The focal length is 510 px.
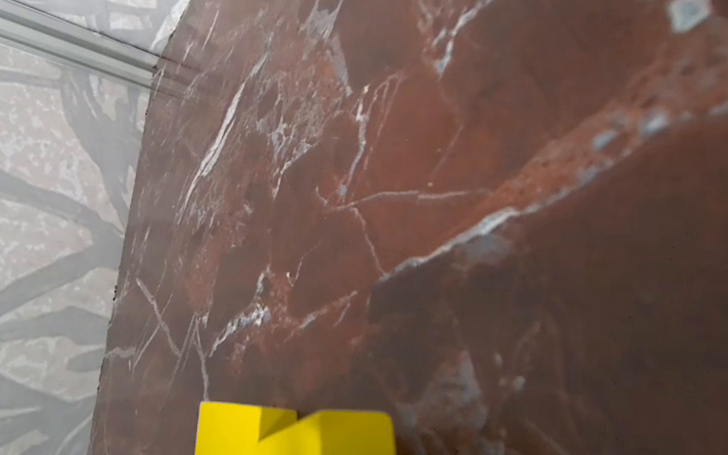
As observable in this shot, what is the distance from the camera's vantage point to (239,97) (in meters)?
0.259

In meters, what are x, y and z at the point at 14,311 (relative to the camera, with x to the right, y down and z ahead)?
(-0.315, 0.071, 0.419)

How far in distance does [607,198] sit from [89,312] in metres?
0.479

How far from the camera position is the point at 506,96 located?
0.117 meters

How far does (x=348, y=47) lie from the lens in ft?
0.582

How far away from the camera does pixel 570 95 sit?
10.4 cm

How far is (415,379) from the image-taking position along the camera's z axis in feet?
0.401

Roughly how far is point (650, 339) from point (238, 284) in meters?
0.158

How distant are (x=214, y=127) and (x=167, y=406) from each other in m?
0.144

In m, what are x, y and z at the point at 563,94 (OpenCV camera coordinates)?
(0.037, -0.024, 0.106)

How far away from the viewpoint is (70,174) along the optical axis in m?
0.473

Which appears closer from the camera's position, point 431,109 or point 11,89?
point 431,109

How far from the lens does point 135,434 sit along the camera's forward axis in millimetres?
288

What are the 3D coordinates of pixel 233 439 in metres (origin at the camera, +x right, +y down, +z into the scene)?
(-0.042, 0.061, 0.159)

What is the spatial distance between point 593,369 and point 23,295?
1.584ft

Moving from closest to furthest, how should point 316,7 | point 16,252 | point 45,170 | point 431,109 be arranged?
1. point 431,109
2. point 316,7
3. point 16,252
4. point 45,170

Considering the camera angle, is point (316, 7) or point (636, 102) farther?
point (316, 7)

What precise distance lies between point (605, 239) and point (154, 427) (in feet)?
0.803

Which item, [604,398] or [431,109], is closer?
[604,398]

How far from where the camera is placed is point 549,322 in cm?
9.9

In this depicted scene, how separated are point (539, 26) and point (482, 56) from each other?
15mm

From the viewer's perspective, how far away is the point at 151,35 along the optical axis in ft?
1.667

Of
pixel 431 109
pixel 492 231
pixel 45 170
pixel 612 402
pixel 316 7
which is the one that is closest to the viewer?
pixel 612 402
